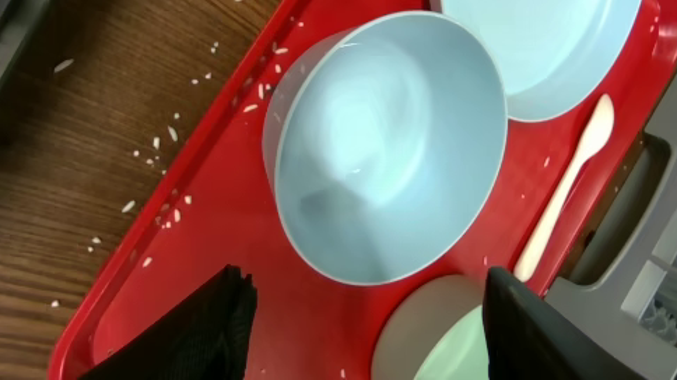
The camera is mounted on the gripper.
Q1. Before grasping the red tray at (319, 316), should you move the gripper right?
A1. nope

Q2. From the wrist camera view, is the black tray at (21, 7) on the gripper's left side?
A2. yep

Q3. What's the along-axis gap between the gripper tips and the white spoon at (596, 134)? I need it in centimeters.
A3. 23.7

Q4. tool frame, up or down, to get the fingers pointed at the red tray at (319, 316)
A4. down

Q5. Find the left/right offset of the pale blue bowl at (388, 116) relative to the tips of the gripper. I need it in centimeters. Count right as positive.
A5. 1.0

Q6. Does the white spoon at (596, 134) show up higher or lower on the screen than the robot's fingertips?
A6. higher

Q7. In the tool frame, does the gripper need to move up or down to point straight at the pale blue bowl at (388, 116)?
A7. down

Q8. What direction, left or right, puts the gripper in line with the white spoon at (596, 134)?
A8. right

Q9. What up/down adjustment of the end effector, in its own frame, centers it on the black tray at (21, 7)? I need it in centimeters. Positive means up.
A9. 4.4

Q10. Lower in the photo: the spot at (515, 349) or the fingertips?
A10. the spot at (515, 349)

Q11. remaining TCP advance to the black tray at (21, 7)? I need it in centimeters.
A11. 7.4

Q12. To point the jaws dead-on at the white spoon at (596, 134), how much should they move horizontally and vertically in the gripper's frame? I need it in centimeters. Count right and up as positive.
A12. [17.4, -8.3]

